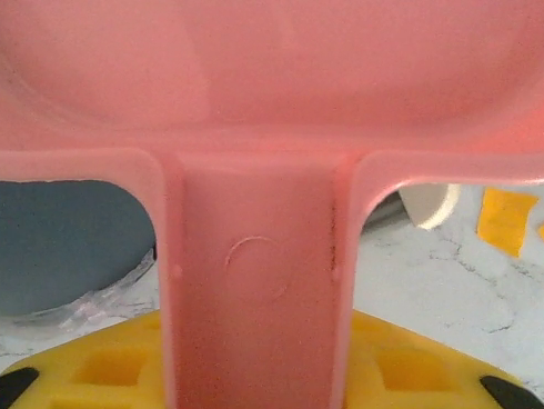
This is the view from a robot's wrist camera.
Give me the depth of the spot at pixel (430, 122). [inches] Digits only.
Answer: 3
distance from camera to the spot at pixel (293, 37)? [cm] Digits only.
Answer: 8
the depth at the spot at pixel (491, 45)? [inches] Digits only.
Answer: 3
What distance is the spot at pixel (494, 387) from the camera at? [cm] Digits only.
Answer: 6
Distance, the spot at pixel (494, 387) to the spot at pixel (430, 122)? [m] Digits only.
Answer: 0.05
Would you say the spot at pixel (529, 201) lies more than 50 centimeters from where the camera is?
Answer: no
